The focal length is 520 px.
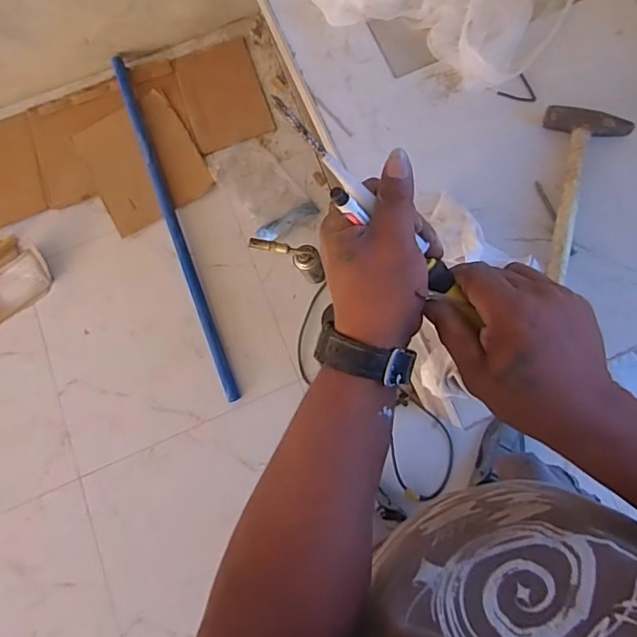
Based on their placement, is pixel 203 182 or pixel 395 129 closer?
pixel 395 129

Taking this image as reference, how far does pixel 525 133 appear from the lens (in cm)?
57.8

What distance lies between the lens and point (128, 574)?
4.558 ft

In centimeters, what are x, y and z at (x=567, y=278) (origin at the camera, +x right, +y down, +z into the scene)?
(26.7, -4.4, 53.3)

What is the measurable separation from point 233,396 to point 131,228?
54.7cm

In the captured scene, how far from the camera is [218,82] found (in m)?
1.517

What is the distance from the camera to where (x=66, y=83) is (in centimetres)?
158.4

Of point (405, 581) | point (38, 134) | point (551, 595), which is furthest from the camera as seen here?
point (38, 134)

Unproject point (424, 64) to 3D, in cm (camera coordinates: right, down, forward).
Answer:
(13.2, -31.8, 60.8)

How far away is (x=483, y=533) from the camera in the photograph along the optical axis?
0.362m

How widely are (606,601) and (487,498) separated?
120mm

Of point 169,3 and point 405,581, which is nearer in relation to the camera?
point 405,581

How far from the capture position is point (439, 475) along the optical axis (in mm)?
1329

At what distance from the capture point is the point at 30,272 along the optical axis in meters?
1.510

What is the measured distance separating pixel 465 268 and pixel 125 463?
1302mm

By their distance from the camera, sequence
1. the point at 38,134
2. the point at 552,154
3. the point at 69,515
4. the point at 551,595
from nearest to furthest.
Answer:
1. the point at 551,595
2. the point at 552,154
3. the point at 69,515
4. the point at 38,134

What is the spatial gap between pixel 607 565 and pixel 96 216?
1509 mm

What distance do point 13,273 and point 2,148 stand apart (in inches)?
15.38

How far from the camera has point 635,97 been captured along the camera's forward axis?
0.563 m

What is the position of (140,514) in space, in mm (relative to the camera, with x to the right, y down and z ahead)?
(-420, 461, 1414)

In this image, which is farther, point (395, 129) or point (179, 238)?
point (179, 238)

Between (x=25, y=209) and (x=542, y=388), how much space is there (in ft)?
5.367

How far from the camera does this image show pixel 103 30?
4.788 feet
